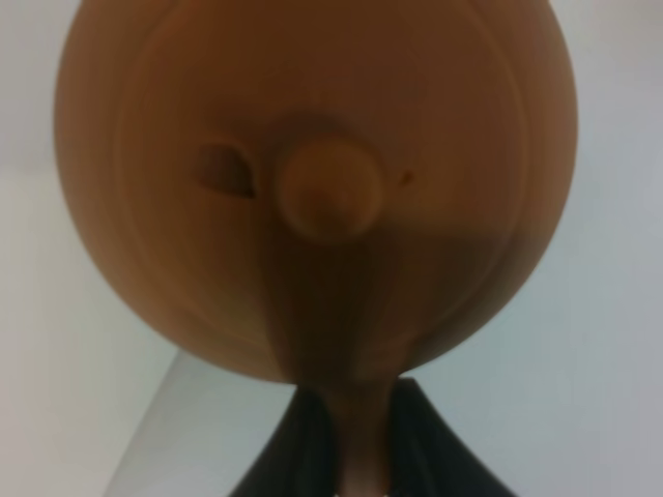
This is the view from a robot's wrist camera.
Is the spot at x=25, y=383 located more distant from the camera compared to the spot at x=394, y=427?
yes
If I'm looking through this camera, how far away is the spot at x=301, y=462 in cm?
About 8.7 centimeters.
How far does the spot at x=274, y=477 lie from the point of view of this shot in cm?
It's about 8.4 centimeters away.
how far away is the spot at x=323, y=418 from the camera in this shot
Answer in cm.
About 10.0 centimeters.
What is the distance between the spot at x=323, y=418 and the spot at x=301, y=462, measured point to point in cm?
1.4 centimeters or so.
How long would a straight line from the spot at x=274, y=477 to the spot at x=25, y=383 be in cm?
Around 25.7 centimeters.
